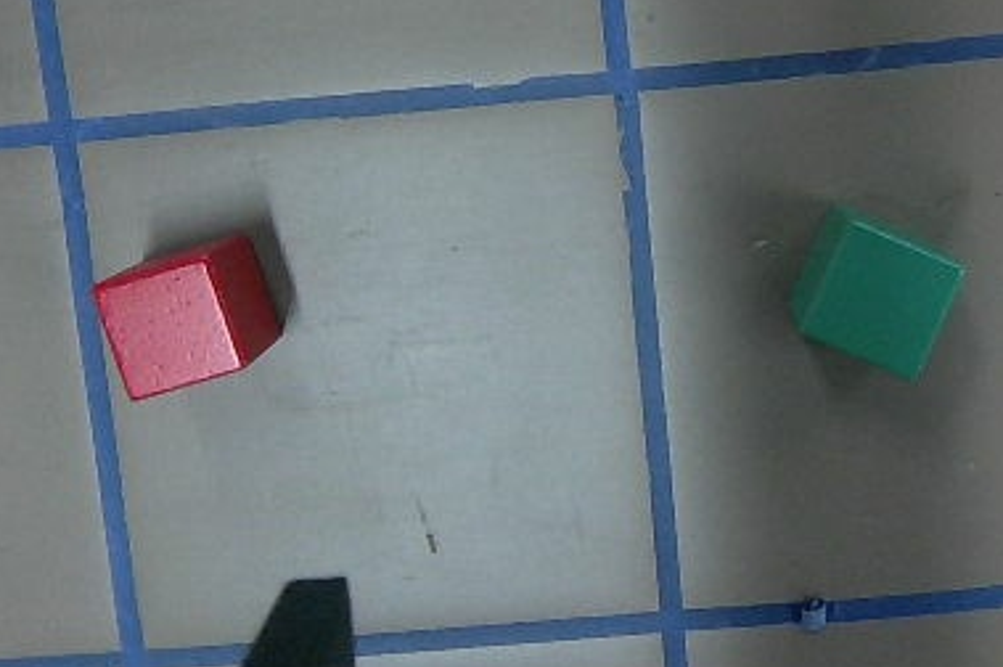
In reality, the green block at (874, 292) is 55 millimetres wide.
To grasp the red block at (186, 318), the gripper must open about 65 millimetres.
Measured from the camera, the red block at (186, 318) is 478 millimetres away.
